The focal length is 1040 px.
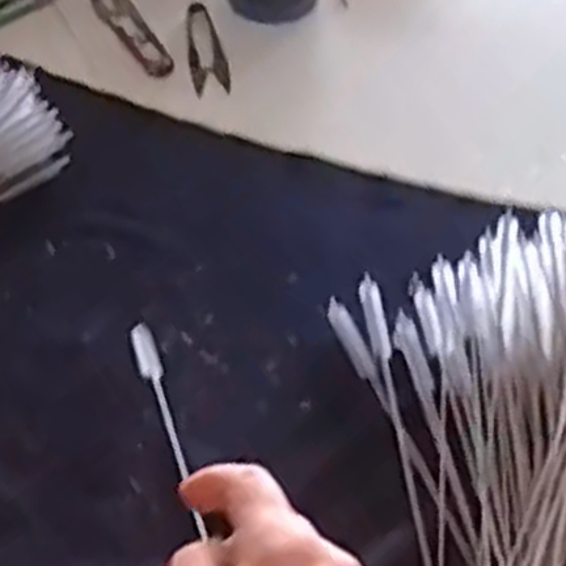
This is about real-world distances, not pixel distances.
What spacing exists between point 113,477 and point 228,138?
0.28m

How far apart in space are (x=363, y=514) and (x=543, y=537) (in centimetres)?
8.8

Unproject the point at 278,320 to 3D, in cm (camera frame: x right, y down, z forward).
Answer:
(-0.3, 2.1, 59.5)

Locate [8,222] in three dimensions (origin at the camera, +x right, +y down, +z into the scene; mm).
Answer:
(-170, -38, 635)

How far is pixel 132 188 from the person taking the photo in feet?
2.20

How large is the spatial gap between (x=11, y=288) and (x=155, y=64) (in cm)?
22.4

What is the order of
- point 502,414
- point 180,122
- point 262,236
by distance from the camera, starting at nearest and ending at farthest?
point 502,414 → point 262,236 → point 180,122

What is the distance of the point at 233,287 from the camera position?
2.013ft

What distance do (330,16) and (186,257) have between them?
26.4 cm

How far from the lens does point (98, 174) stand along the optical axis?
26.45 inches

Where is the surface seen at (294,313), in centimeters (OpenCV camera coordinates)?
(0.6, 1.8, 59.5)

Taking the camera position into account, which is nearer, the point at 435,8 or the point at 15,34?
the point at 15,34

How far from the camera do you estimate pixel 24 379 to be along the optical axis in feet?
1.84

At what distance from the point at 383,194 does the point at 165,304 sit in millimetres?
154

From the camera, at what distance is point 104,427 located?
53.1 cm

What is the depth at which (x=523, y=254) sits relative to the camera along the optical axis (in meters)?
0.55

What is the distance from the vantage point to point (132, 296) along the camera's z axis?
0.61 metres

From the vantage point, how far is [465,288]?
568 mm

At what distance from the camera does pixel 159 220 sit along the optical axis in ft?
2.14

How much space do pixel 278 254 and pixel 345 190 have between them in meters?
0.07

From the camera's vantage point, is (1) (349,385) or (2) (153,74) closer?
(1) (349,385)

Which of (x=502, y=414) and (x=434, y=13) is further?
(x=434, y=13)

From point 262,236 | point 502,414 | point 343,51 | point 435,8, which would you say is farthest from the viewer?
point 435,8
